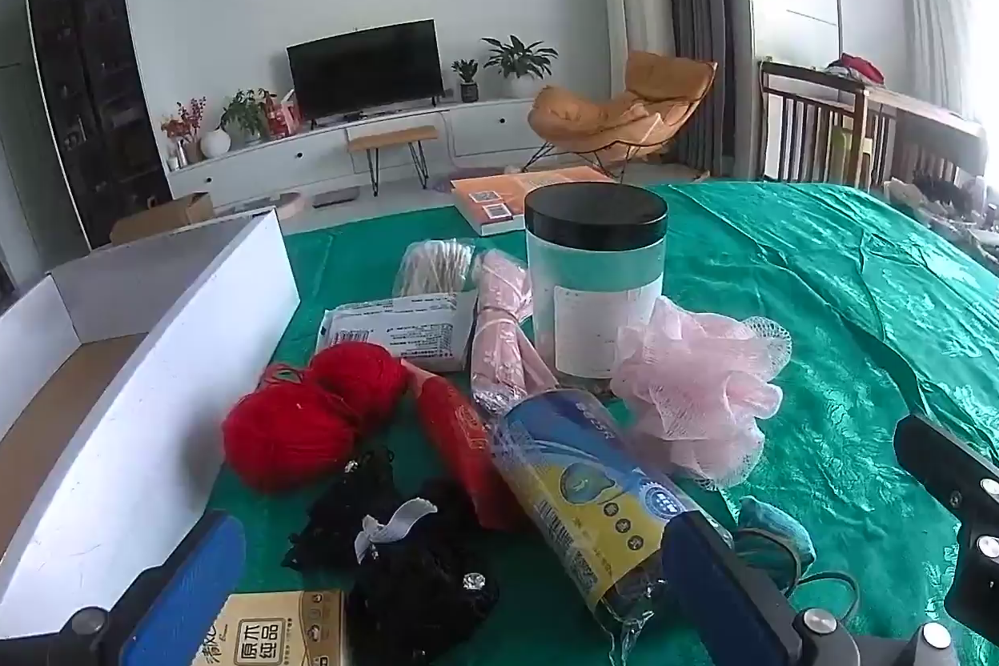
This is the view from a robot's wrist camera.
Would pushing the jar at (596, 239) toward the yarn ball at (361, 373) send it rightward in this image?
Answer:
no
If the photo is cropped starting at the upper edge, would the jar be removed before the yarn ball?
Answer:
yes
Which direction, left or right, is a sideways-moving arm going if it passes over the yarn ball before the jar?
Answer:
right
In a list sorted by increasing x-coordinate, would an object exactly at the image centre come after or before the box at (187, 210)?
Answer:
after
